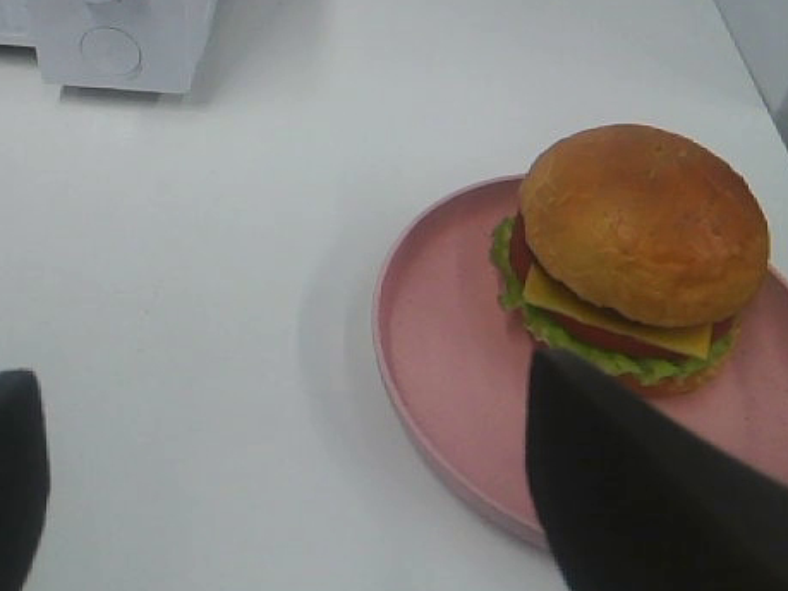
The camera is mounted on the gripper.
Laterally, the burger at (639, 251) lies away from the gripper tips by 149 mm right.
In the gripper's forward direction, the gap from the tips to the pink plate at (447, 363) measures 259 mm.
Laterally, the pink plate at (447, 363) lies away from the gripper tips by 82 mm right.
